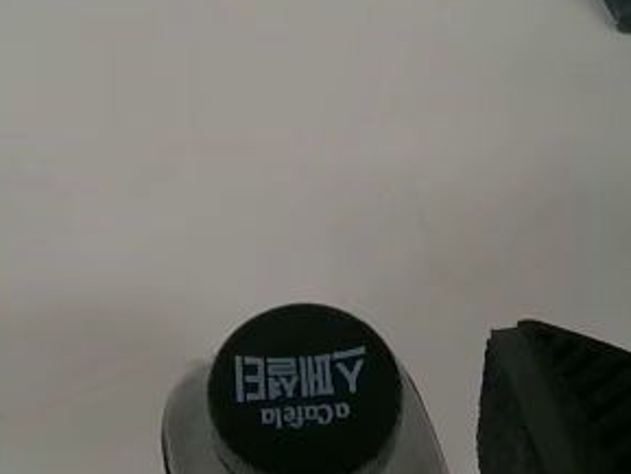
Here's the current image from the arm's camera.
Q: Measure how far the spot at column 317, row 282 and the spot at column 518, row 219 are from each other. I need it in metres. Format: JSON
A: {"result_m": 0.094}
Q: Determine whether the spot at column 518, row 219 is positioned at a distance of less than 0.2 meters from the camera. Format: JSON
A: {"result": false}
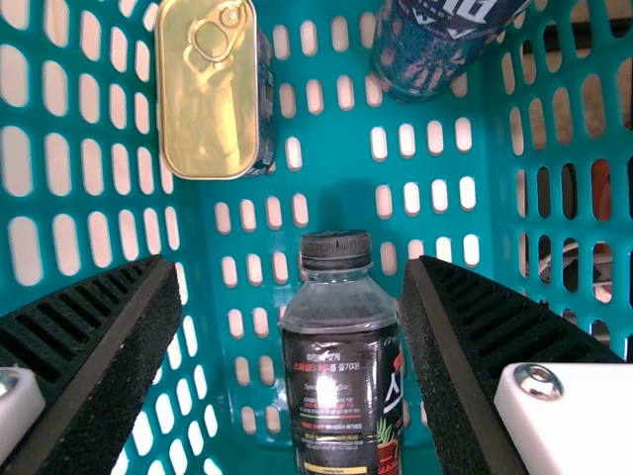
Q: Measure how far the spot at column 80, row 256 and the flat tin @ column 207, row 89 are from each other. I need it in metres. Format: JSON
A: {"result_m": 0.106}
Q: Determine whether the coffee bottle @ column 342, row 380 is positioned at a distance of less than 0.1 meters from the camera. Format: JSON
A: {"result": false}
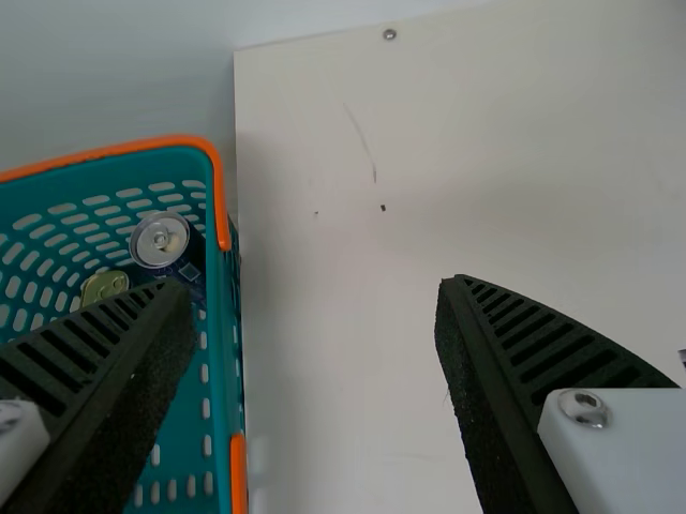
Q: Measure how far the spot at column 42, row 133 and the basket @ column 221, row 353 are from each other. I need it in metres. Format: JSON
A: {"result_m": 0.444}
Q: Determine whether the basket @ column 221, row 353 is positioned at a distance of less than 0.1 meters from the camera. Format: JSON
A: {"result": false}
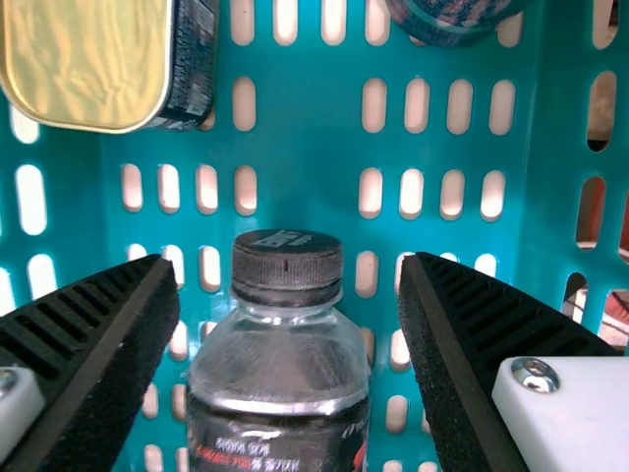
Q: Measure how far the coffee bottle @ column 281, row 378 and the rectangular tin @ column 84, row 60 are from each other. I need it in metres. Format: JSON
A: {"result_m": 0.116}
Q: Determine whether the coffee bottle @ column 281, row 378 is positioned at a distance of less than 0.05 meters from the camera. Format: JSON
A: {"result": false}
